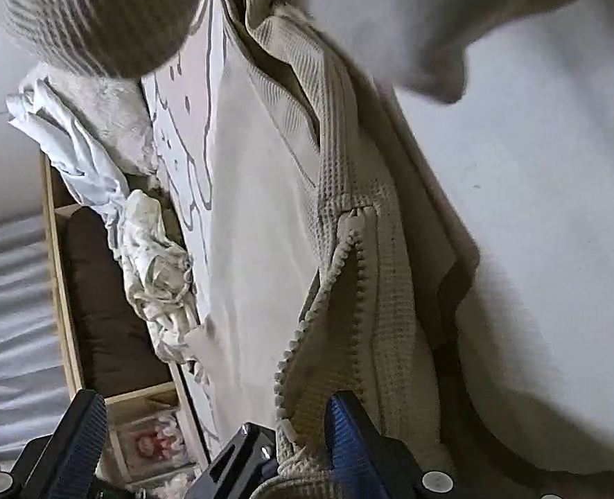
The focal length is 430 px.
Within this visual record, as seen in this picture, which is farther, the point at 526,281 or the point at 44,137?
the point at 44,137

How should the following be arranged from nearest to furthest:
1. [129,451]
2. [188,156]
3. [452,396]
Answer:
1. [452,396]
2. [188,156]
3. [129,451]

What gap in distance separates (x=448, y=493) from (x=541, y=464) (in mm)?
69

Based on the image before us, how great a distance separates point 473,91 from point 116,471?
113.3 cm

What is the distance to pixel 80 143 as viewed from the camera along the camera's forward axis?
79.6 cm

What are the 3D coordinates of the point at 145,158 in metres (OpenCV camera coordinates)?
(-0.329, -0.196, 0.837)

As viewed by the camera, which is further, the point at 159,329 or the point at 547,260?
the point at 159,329

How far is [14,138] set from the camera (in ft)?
4.19

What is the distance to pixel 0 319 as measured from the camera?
4.109 feet

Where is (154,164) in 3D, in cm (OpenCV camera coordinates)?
(-31.4, -18.3, 84.8)

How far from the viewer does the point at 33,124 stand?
778 mm

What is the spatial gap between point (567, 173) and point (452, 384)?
0.310 ft

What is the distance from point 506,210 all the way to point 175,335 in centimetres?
69.5

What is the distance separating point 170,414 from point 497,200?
1111mm

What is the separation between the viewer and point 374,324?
0.460ft

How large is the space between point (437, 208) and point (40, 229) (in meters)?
1.78

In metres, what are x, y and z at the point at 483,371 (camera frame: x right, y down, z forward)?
(0.065, 0.041, 0.140)

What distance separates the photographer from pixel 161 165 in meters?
0.83

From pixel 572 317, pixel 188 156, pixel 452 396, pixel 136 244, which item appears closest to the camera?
pixel 572 317

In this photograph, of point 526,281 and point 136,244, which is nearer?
point 526,281

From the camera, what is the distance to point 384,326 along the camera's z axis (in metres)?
0.14

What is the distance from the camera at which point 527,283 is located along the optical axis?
4.60 inches

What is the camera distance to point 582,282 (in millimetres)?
97
